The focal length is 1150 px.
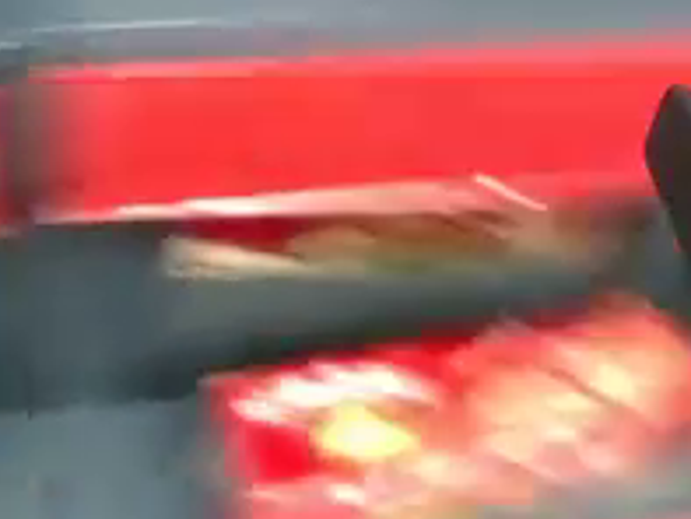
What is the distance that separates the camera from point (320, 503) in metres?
0.56

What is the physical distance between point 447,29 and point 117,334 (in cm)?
41.3

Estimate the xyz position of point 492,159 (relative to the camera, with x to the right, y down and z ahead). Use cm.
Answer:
(3.6, -2.6, 30.2)

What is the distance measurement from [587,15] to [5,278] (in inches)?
17.50

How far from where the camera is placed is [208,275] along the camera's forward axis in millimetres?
685

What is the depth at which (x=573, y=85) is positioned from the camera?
0.30m

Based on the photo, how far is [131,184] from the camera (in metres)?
0.28

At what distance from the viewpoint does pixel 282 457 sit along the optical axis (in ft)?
1.77

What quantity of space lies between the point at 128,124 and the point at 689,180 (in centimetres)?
17.2

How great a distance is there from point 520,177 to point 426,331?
0.39 meters

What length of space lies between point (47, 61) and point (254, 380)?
0.31m

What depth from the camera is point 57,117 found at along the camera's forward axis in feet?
0.87

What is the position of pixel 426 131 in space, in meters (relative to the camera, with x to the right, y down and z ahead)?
(0.019, -0.033, 0.293)

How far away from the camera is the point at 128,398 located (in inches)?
25.23

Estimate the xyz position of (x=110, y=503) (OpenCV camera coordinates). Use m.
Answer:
(-0.126, 0.128, 0.610)

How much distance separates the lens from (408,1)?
291 mm

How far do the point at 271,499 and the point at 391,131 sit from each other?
0.29 metres

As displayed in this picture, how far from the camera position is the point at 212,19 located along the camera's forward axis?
0.28 m
